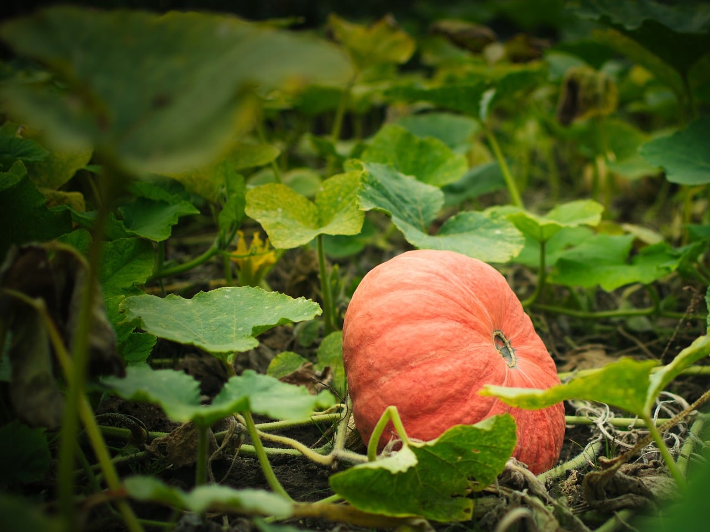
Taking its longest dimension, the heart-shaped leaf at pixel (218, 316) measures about 224 mm.
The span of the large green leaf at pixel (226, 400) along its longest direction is 219 mm.
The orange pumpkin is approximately 290 mm in width.
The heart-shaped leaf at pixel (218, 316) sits 1049 mm from the camera.
